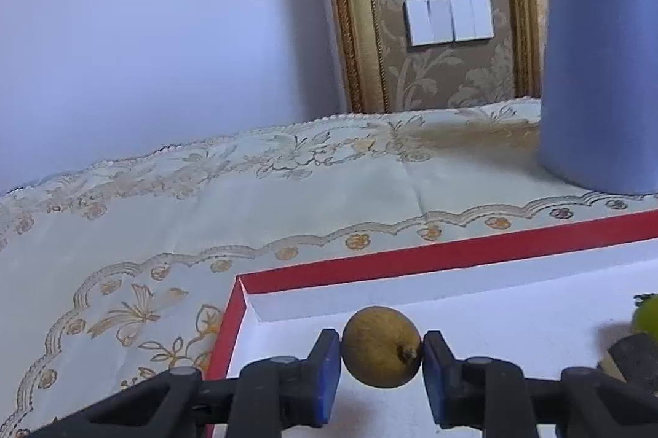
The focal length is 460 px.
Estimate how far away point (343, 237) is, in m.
0.341
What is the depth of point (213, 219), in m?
0.394
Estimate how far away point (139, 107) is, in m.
0.802
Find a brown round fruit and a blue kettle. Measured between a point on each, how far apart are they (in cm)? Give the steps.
Brown round fruit: pixel (381, 343), depth ≈ 13.8 cm
Blue kettle: pixel (620, 115), depth ≈ 32.4 cm
Offset in the image plane ≈ 22.7 cm
Depth offset = 32.4 - 13.8 = 18.6 cm
Total distance = sqrt(offset in the image plane^2 + depth offset^2) = sqrt(22.7^2 + 18.6^2) = 29.3 cm
